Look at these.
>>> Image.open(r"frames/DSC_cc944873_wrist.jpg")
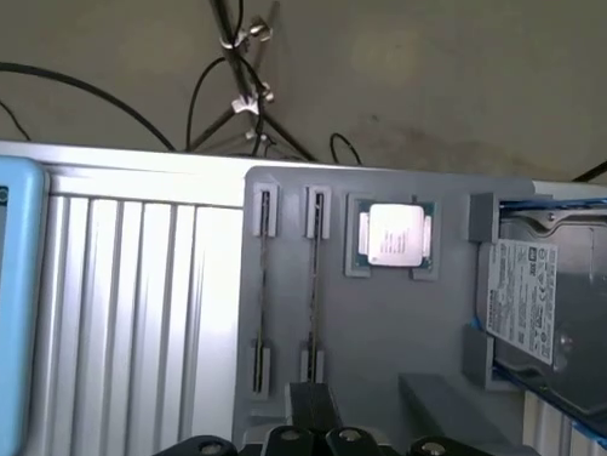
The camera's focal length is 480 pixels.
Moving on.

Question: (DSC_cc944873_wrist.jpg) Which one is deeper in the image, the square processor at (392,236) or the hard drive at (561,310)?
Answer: the square processor

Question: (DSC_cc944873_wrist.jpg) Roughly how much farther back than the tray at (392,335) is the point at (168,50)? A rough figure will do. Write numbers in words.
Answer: thirty-two inches

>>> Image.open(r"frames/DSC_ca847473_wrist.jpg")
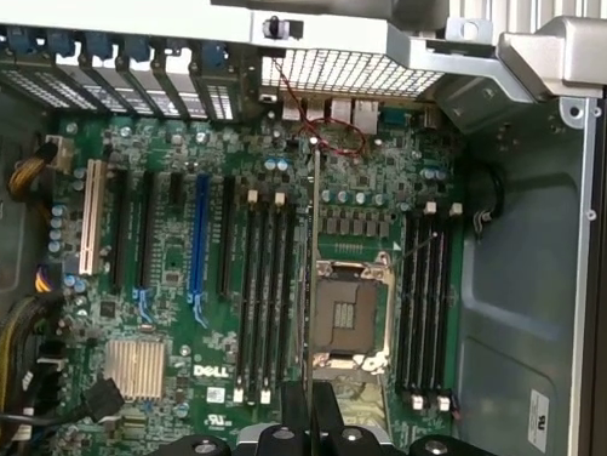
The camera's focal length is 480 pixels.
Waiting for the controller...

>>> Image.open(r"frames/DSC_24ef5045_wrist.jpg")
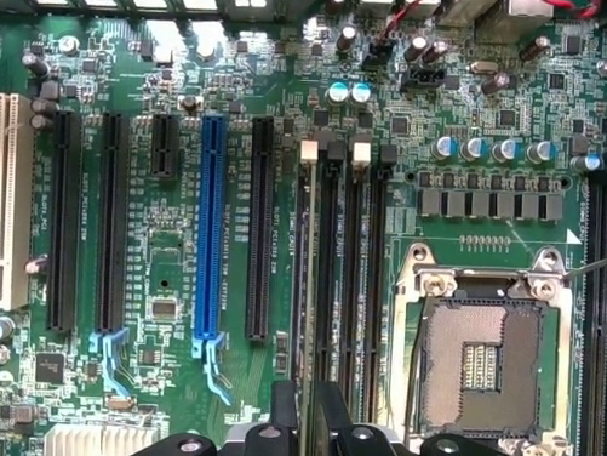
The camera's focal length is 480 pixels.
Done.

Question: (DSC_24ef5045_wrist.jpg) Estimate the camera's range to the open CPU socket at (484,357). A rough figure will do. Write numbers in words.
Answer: eight inches

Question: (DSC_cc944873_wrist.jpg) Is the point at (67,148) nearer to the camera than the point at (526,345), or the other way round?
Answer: the point at (526,345)

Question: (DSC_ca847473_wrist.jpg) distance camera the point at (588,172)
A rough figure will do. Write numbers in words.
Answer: nine inches

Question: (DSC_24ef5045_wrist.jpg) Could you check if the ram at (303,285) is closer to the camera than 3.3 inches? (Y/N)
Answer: N

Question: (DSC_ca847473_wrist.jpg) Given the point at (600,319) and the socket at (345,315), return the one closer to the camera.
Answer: the point at (600,319)

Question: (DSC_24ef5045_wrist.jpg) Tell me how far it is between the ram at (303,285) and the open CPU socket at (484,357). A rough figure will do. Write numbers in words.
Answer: three inches

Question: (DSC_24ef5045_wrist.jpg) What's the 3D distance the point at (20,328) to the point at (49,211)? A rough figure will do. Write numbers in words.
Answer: two inches

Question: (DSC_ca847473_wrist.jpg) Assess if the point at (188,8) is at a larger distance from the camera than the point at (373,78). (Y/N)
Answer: N

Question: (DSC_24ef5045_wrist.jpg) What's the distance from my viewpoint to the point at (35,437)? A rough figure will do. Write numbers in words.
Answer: eight inches

